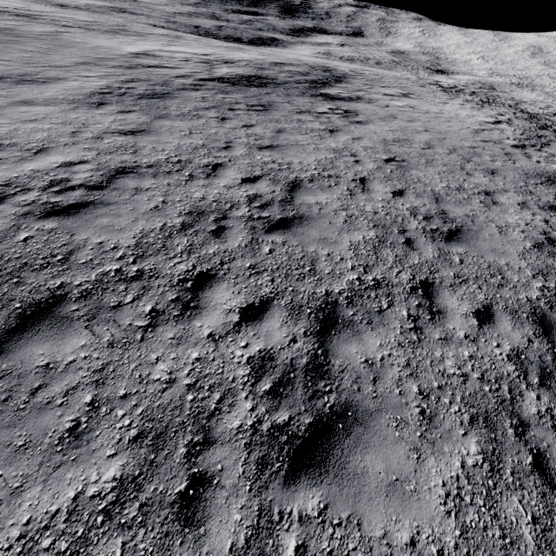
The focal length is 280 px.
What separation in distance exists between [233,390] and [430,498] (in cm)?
246

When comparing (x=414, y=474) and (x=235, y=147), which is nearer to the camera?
(x=414, y=474)

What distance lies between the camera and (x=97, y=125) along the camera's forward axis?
820cm

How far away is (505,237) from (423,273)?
3.19 metres

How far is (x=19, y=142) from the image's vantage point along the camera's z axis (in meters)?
6.87

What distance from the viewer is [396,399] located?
3699 mm

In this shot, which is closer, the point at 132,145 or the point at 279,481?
the point at 279,481

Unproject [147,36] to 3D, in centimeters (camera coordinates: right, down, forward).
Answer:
(-1050, -1943, 2233)

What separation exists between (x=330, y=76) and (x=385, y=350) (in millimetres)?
23632

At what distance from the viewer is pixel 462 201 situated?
7973mm

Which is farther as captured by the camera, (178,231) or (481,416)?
(178,231)

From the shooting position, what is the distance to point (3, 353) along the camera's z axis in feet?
11.1

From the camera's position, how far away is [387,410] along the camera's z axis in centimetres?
358

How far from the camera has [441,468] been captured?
3.22 m

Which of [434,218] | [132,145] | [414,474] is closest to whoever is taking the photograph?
[414,474]

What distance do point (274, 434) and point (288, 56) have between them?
116ft

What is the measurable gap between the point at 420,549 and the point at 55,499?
138 inches

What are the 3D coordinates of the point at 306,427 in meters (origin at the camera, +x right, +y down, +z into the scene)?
(0.34, 1.78, 3.30)

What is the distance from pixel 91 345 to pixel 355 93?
19.7 m

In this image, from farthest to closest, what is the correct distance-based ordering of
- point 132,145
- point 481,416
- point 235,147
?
point 235,147 → point 132,145 → point 481,416

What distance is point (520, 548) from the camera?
2832mm

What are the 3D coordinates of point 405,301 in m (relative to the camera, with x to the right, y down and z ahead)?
(2.26, 0.41, 4.93)

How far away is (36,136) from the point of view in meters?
7.19
